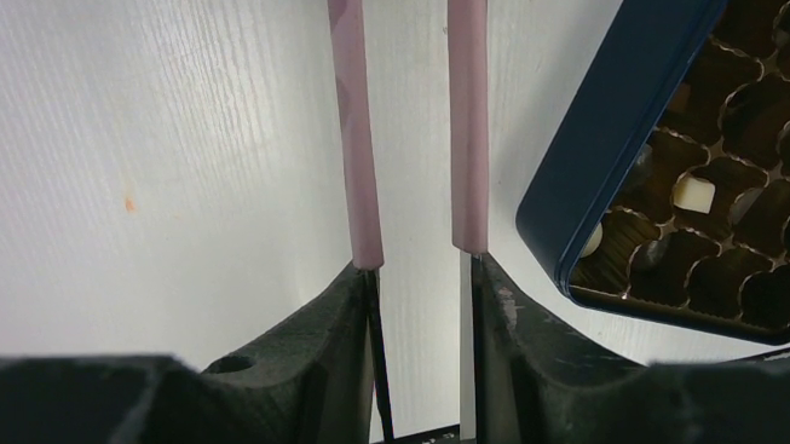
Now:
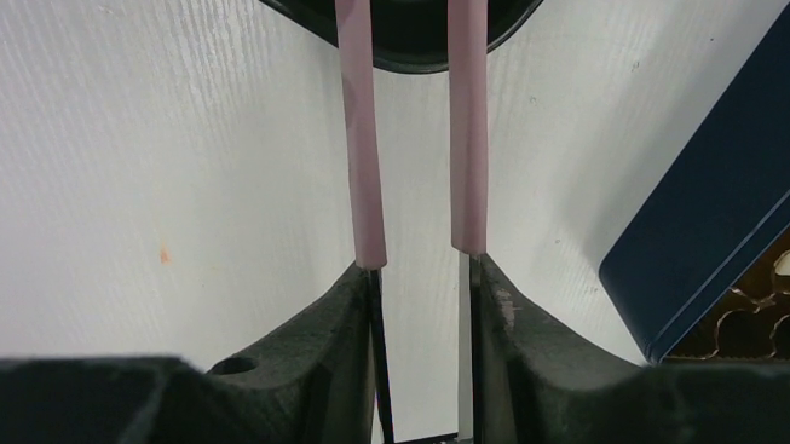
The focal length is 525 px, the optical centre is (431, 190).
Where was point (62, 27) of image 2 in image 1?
out of view
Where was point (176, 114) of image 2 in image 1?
[133, 51]
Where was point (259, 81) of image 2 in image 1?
[203, 17]
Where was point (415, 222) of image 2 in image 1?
hidden
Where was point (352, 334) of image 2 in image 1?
on the gripper
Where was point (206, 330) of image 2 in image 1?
[174, 290]
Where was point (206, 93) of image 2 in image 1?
[158, 30]
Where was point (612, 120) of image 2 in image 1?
[524, 48]
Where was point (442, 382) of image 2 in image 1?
[417, 357]
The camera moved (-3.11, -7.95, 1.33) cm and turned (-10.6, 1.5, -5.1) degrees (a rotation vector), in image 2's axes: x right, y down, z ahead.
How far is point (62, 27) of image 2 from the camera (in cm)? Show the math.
Match in image 1: out of view, so can't triangulate
Estimated depth ≈ 15.7 cm
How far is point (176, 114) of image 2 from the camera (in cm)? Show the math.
Match in image 1: (133, 51)
Lens distortion: small
Corrected for the turn = (133, 51) rotated by (10.6, -1.5, 5.1) degrees = (110, -93)
Shift in y = -93 − 114 = -207 px
Pixels from centre = -93 − 190 = -283 px
Depth = (focal length × move down − pixels from centre × move ahead) ÷ shift = (525 × (-7.95) − (-283) × 1.33) ÷ (-207) = (-4173.75 − (-376.39)) ÷ (-207) = -3797.36 ÷ (-207) = 18.3 cm
